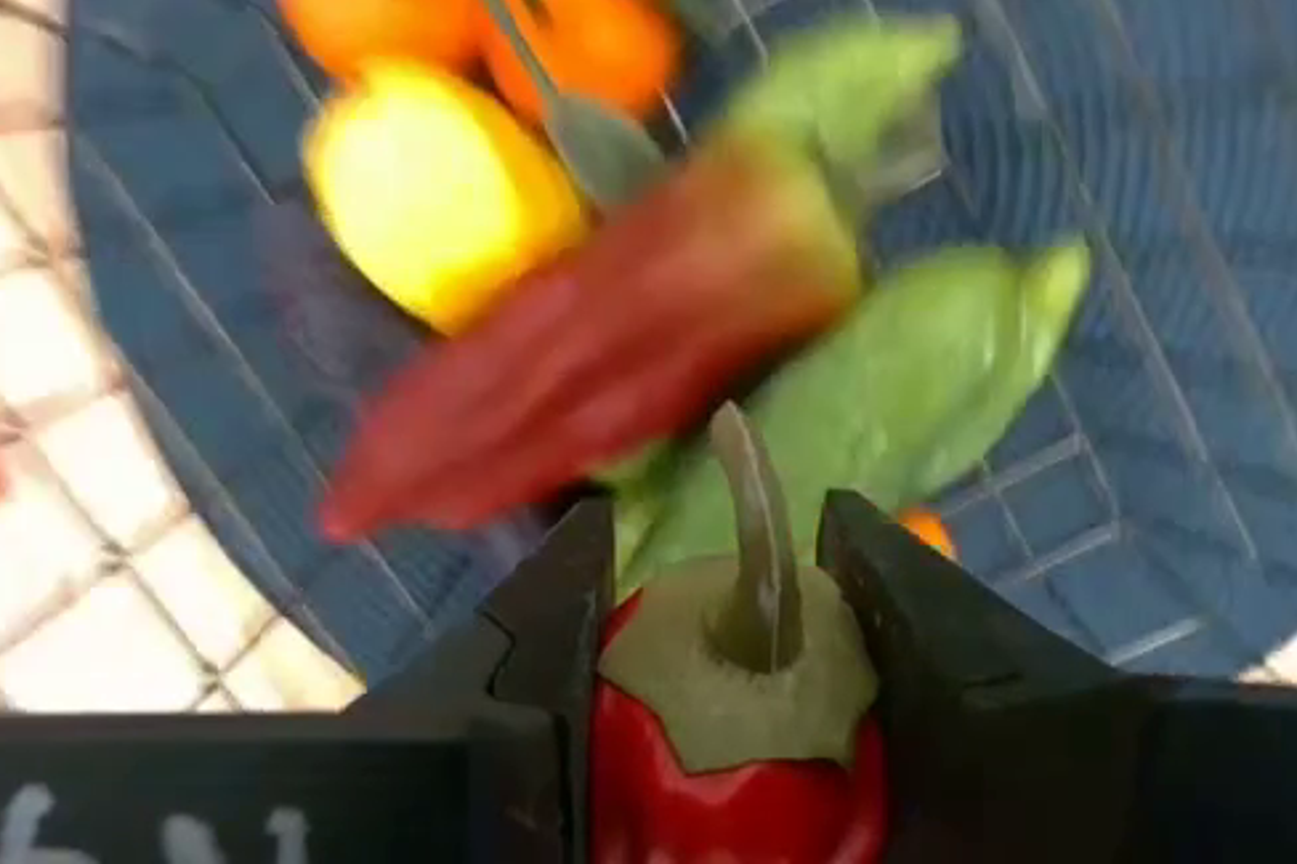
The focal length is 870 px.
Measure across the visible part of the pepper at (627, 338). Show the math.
Real span ~ 17.2 cm
Opposite edges: (415, 519), (952, 63)
Span in the image = sqrt((952 - 415)**2 + (519 - 63)**2) = 704 px
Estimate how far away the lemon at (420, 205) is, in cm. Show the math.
Real span ~ 4.6 cm
Opposite edges: (358, 268), (509, 118)
Span in the image = sqrt((509 - 358)**2 + (268 - 118)**2) = 213 px
Distance from the camera = focal length * real span / span in the image = 870 * 4.6 / 213 = 18.8 cm
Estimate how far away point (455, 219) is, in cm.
18.3
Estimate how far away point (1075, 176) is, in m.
0.221
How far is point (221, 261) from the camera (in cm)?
23.6
